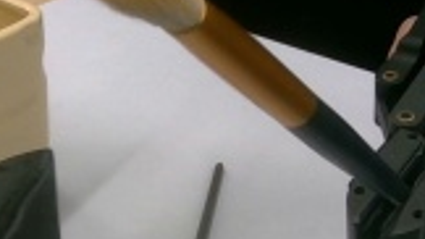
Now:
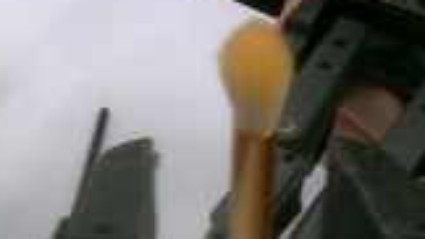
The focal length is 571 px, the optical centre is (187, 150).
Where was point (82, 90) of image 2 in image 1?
[199, 149]
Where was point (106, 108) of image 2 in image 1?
[220, 164]
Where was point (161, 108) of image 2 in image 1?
[273, 163]
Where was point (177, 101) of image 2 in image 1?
[289, 155]
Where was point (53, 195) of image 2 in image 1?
out of view
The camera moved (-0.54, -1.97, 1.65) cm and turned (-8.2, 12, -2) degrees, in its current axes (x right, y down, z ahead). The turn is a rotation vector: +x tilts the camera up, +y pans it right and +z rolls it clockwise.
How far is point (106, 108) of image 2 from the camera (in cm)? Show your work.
In image 1: (220, 164)
Lens distortion: small
Without the rotation = (220, 164) rotated by (8.2, -12, 2) degrees = (100, 80)
Disparity in y = 80 − 108 = -28 px
Pixels from centre = 80 − 150 = -70 px
Depth = (focal length × move down − pixels from centre × move ahead) ÷ disparity = (571 × (-1.97) − (-70) × 1.65) ÷ (-28) = (-1124.87 − (-115.5)) ÷ (-28) = -1009.37 ÷ (-28) = 36.0 cm
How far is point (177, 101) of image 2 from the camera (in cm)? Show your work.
In image 1: (289, 155)
Lens distortion: small
Without the rotation = (289, 155) rotated by (8.2, -12, 2) degrees = (170, 75)
Disparity in y = 75 − 101 = -26 px
Pixels from centre = 75 − 150 = -75 px
Depth = (focal length × move down − pixels from centre × move ahead) ÷ disparity = (571 × (-1.97) − (-75) × 1.65) ÷ (-26) = (-1124.87 − (-123.75)) ÷ (-26) = -1001.12 ÷ (-26) = 38.5 cm
